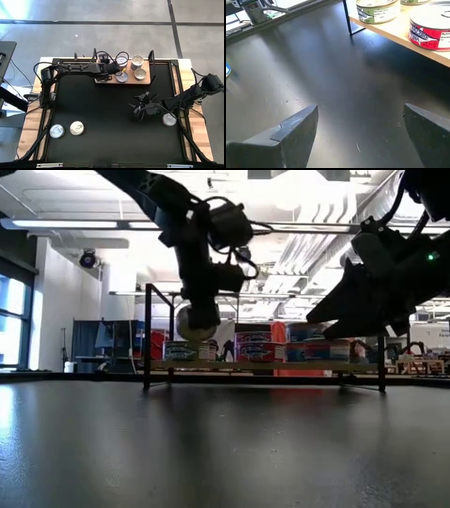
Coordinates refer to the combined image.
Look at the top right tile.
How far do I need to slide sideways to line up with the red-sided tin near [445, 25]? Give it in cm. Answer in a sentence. The sideways correction needed to align the end effector with the red-sided tin near [445, 25] is 10.9 centimetres to the right.
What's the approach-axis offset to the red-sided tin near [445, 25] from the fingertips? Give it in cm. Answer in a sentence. The along-axis distance from the fingertips to the red-sided tin near [445, 25] works out to 10.3 centimetres.
